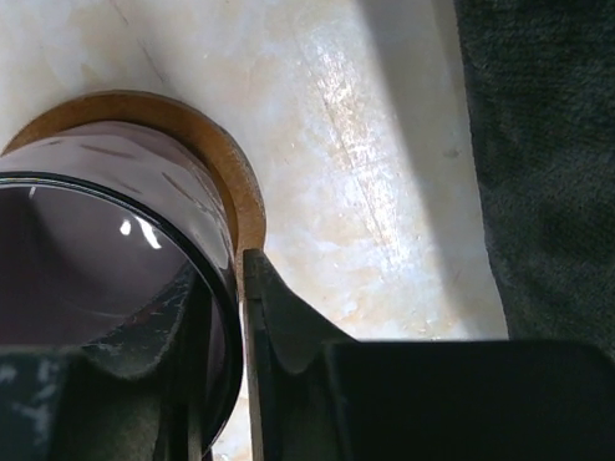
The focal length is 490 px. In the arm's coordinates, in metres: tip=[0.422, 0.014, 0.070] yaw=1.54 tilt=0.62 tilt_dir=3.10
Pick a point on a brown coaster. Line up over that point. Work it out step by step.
Brown coaster: pixel (164, 115)
Spot straight below the gripper: (229, 254)
Gap right in the image ≈ -0.024 m
Gap up in the image ≈ 0.037 m
Image right, in the arm's axes = (cos(yaw), sin(yaw)) = (cos(1.54), sin(1.54)) = (0.031, 1.000)
Image up, in the arm's axes = (-sin(yaw), cos(yaw)) = (-1.000, 0.031)
Move = gap right × image right + gap up × image up = -0.024 × (0.031, 1.000) + 0.037 × (-1.000, 0.031) = (-0.038, -0.023) m
New position = tip + move = (0.422, 0.014) + (-0.038, -0.023) = (0.384, -0.009) m
Distance to move = √((-0.038)² + (-0.023)²) = 0.044 m
Lined up to begin with (within 0.02 m)? 0.044 ≥ 0.02, so no
